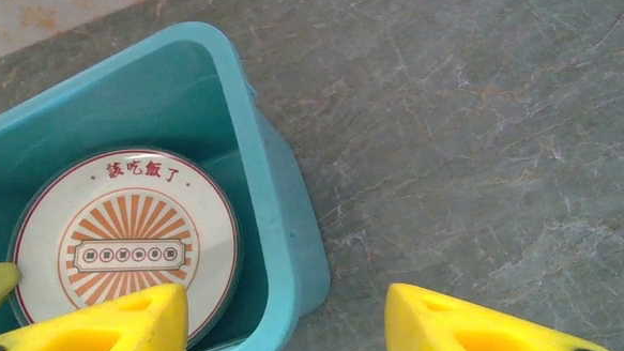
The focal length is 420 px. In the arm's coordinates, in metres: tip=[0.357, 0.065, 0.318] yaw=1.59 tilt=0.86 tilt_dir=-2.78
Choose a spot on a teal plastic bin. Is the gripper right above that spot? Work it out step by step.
Teal plastic bin: pixel (176, 93)
Spot straight below the gripper: (412, 295)
Gap right in the image ≈ -0.162 m
Gap up in the image ≈ 0.157 m
Image right, in the arm's axes = (cos(yaw), sin(yaw)) = (cos(1.59), sin(1.59)) = (-0.019, 1.000)
Image up, in the arm's axes = (-sin(yaw), cos(yaw)) = (-1.000, -0.019)
Move = gap right × image right + gap up × image up = -0.162 × (-0.019, 1.000) + 0.157 × (-1.000, -0.019) = (-0.154, -0.165) m
Goal = tip + move = (0.357, 0.065) + (-0.154, -0.165) = (0.203, -0.100) m
Distance to move = √((-0.154)² + (-0.165)²) = 0.226 m
Lined up (within 0.02 m)? 0.226 ≥ 0.02, so no
